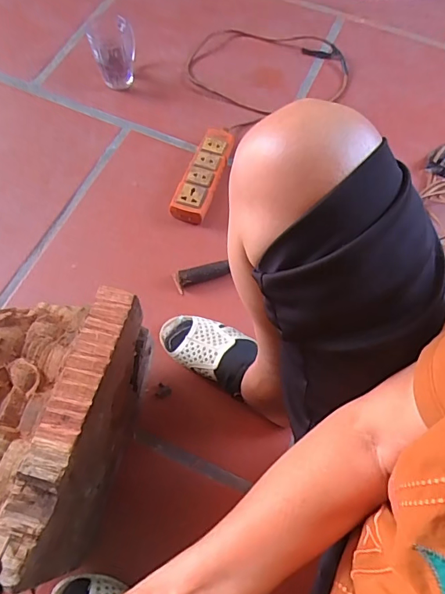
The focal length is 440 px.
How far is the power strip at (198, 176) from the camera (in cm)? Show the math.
Endpoints: (222, 129), (182, 221)
Real size: about 18.5 cm
Size in the image = sqrt((222 - 182)^2 + (221 - 129)^2) = 100 px
Depth = focal length * real size / size in the image = 440 * 18.5 / 100 = 81.4 cm
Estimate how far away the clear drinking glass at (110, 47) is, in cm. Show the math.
Endpoints: (101, 14), (128, 88)
Real size: about 15.9 cm
Size in the image = sqrt((128 - 101)^2 + (88 - 14)^2) = 79 px
Depth = focal length * real size / size in the image = 440 * 15.9 / 79 = 88.6 cm
